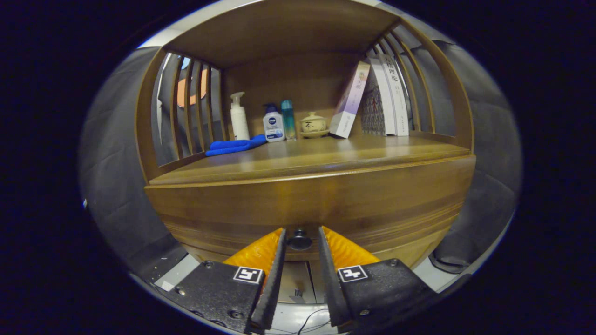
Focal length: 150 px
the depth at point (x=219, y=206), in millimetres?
137 mm.

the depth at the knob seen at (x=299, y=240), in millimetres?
130 mm.

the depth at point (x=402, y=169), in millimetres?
115 mm.

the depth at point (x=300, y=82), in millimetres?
410 mm.

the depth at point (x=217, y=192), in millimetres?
131 mm.

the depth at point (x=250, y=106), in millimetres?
447 mm.

